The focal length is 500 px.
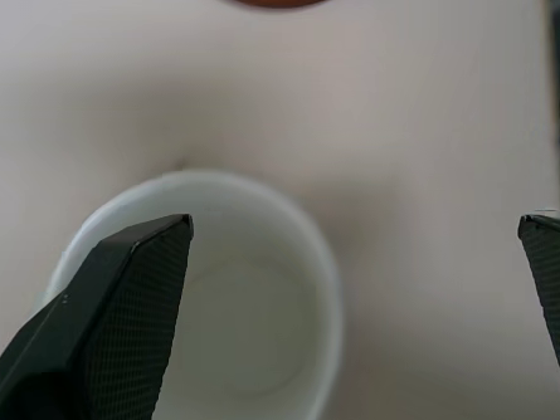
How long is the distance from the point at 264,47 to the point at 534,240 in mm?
166

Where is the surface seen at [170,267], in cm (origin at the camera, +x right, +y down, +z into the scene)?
(-2.0, 1.0, 9.3)

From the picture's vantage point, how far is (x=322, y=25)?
0.231 meters

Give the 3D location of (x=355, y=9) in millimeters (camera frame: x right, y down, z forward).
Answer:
(36, -96, 231)

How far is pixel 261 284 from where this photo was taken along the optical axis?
18.5cm

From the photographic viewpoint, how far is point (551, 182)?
211mm

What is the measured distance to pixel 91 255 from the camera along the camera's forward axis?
0.077 m

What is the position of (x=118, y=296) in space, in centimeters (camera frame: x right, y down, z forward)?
(-2.2, 1.2, 6.9)

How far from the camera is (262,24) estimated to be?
23.3 cm

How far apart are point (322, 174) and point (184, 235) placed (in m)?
0.120

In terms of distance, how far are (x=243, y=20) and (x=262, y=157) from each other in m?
0.070

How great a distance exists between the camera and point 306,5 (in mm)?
231

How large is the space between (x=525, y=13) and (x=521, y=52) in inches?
0.83

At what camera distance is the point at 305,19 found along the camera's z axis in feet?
0.760

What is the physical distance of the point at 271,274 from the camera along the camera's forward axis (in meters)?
0.188

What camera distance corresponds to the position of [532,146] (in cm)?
21.5
